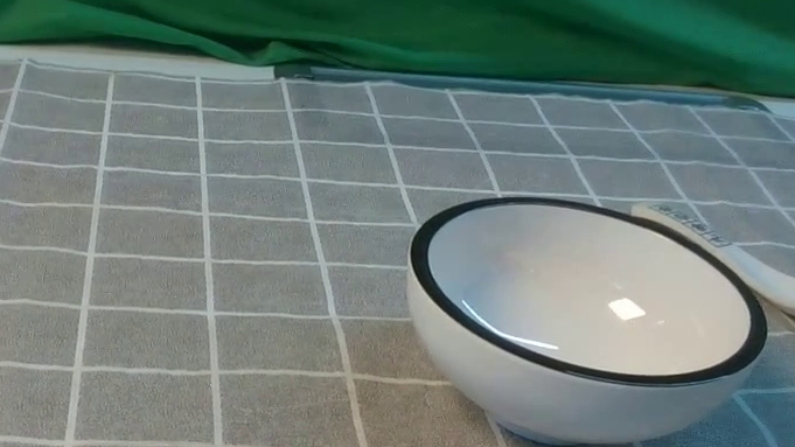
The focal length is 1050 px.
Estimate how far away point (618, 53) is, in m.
0.631
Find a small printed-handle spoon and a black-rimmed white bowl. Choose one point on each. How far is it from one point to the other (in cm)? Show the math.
Small printed-handle spoon: at (790, 286), depth ≈ 43.8 cm
Black-rimmed white bowl: at (587, 318), depth ≈ 37.4 cm
Offset across the image ≈ 10.5 cm
Depth offset = 43.8 − 37.4 = 6.4 cm
Straight-line distance = √(offset across the image² + depth offset²) = √(10.5² + 6.4²) = 12.3 cm
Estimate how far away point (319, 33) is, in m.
0.614
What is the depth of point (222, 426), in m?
0.343
